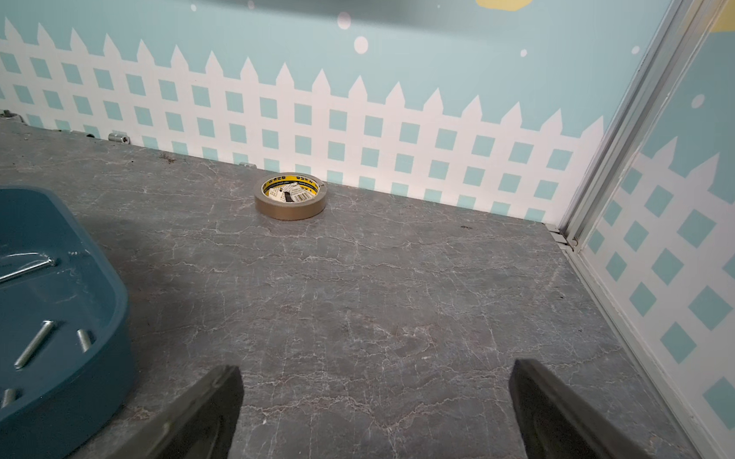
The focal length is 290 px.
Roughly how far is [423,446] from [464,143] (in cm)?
40.7

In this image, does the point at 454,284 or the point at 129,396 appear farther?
the point at 454,284

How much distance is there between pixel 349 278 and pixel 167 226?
230 mm

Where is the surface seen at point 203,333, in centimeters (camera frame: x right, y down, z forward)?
(-13.5, 8.0, 24.6)

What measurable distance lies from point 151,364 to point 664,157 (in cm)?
57.6

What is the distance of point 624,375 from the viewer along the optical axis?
0.854ft

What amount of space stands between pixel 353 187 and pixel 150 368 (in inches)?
13.81

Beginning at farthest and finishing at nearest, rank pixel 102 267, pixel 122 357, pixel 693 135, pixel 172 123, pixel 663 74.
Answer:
pixel 172 123
pixel 663 74
pixel 693 135
pixel 102 267
pixel 122 357

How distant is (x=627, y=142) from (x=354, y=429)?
1.670 feet

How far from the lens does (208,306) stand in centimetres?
27.0

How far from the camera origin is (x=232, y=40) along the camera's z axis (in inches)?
17.91

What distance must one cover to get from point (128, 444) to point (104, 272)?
177 mm

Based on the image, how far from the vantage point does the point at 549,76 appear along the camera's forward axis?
1.348 feet

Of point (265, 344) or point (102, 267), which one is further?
point (265, 344)

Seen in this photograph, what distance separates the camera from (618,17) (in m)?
0.366

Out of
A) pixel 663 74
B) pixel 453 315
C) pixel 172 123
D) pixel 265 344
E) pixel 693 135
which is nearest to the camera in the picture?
pixel 265 344

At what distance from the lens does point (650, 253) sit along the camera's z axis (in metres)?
0.342

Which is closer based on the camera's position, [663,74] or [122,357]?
[122,357]

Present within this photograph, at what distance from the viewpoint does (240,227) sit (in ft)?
1.221

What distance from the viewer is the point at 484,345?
26.9cm

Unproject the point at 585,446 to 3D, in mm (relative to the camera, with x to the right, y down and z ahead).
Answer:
(50, 46, 66)

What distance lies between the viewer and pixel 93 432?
0.584ft

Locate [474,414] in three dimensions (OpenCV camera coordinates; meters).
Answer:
(0.081, 0.129, 0.219)
